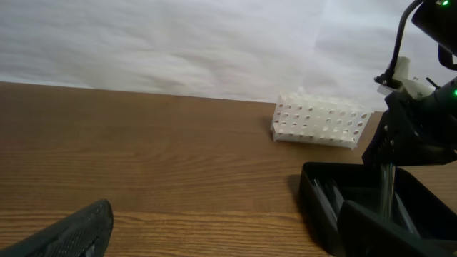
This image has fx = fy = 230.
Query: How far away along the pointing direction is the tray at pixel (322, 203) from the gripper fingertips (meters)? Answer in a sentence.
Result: The gripper's remaining advance to be level with the tray at pixel (322, 203) is 0.15 meters.
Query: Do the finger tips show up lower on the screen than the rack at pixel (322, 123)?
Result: Yes.
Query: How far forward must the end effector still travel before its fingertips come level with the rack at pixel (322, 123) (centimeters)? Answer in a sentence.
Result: Along where the gripper points, the separation between its tips and the rack at pixel (322, 123) is 37 centimeters.
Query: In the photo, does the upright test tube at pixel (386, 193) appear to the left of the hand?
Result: no
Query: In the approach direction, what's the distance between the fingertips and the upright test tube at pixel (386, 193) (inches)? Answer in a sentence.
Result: Depth-wise, along the approach, the upright test tube at pixel (386, 193) lies in front of the fingers by 6 inches.
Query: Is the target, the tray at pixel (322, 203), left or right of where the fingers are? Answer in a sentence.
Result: To reach the tray at pixel (322, 203), the hand has to go right.
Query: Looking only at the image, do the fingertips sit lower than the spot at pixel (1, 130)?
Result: Yes.
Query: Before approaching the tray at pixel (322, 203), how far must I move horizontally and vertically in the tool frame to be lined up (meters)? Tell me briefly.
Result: Go 0.12 meters to the right and 0.14 meters down.
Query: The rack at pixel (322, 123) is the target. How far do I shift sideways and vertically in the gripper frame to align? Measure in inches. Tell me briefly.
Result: It's 8 inches to the right and 5 inches down.
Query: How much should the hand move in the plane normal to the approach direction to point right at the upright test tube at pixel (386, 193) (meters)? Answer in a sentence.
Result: It's 0.20 meters to the right and 0.13 meters down in the gripper's frame.
